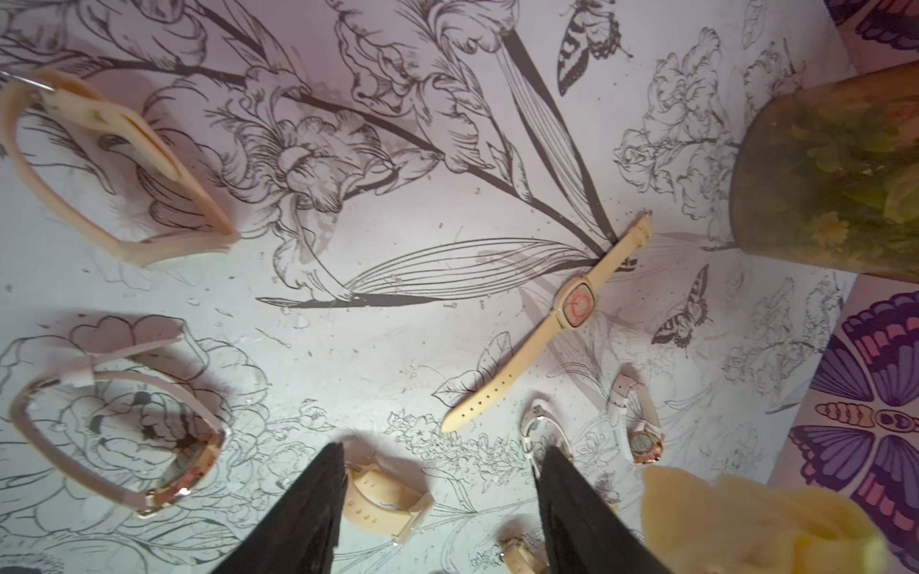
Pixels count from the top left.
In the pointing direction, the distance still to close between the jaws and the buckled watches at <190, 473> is 0.027m.
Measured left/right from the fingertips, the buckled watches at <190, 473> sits 0.109m to the left.
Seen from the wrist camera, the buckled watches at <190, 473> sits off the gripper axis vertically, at 0.044m down.
